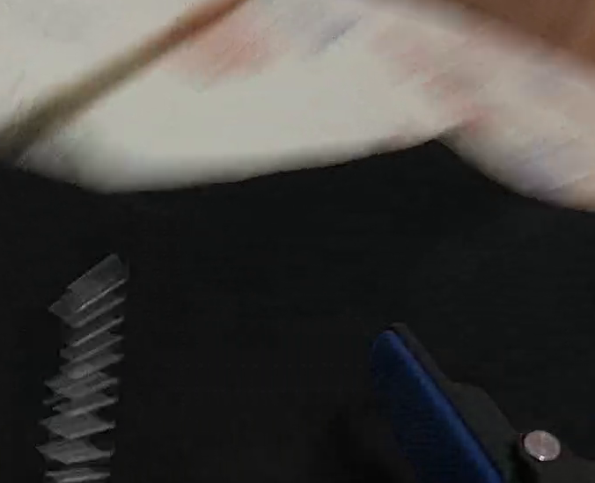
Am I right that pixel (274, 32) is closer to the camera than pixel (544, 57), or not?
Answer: yes
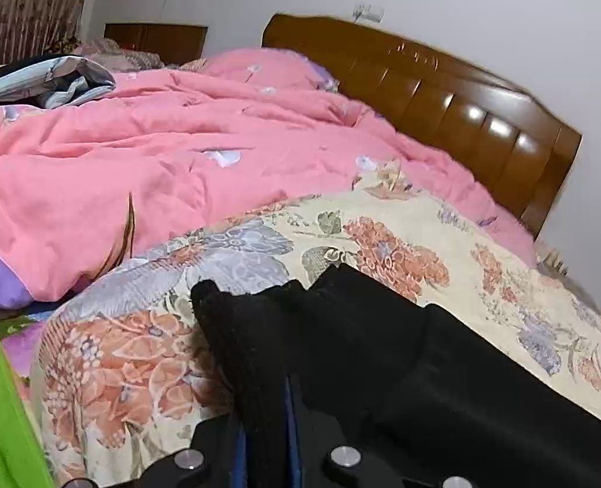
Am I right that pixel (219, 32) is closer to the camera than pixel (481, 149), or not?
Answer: no
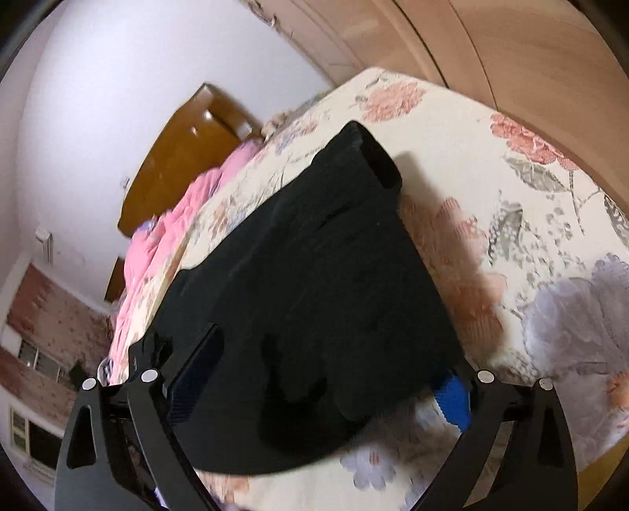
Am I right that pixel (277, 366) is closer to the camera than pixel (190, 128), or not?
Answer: yes
